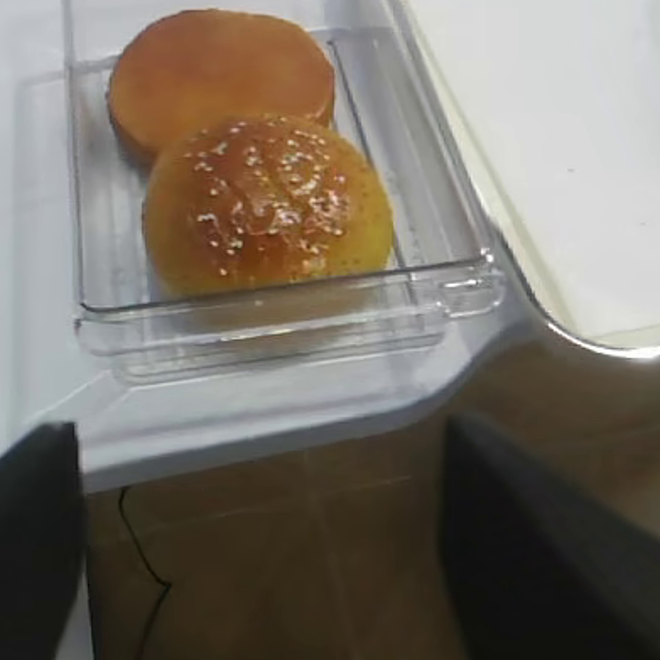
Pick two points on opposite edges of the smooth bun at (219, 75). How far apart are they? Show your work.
Physical size ≈ 9.4 cm
Edges: (108, 101), (323, 51)
Apparent size = √((323 − 108)² + (101 − 51)²) = 221 px
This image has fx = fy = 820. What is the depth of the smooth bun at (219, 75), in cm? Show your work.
Depth = focal length × physical size / apparent size = 820 × 9.4 / 221 = 34.9 cm
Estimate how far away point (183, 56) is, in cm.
35.4
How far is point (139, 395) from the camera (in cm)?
29.1
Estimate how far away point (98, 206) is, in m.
0.339
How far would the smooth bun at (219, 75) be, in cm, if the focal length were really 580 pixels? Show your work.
Depth = focal length × physical size / apparent size = 580 × 9.4 / 221 = 24.7 cm
